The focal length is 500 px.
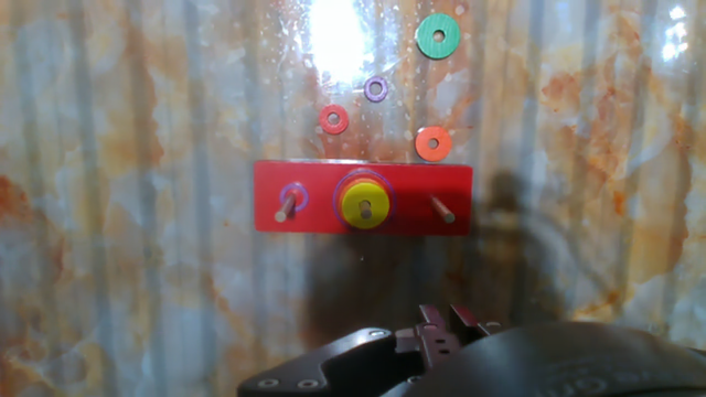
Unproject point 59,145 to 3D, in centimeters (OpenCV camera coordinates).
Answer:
(-24.6, -4.5, 40.9)

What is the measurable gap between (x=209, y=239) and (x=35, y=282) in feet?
0.51

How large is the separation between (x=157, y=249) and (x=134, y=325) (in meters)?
0.07

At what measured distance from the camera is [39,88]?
0.40 meters

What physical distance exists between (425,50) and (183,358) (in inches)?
13.29

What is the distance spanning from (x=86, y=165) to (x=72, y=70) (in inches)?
3.02

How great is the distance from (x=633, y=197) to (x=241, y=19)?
0.36m

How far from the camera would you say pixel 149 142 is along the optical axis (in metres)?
0.41

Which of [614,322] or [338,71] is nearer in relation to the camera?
[338,71]

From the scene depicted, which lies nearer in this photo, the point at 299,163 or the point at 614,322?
the point at 299,163

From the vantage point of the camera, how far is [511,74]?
40.4 centimetres

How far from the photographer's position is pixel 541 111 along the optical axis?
41.0cm

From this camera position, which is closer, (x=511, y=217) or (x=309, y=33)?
(x=309, y=33)

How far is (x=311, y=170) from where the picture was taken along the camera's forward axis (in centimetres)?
40.7

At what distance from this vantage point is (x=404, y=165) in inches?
16.04

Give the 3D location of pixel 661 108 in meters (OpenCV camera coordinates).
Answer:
(0.247, -0.076, 0.411)

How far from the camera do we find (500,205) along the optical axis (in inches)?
16.70

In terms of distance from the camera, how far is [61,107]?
404mm

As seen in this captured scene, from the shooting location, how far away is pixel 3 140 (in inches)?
16.05

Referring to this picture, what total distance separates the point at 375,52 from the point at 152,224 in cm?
23.5

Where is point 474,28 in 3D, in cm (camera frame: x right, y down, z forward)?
(9.1, -13.7, 39.7)
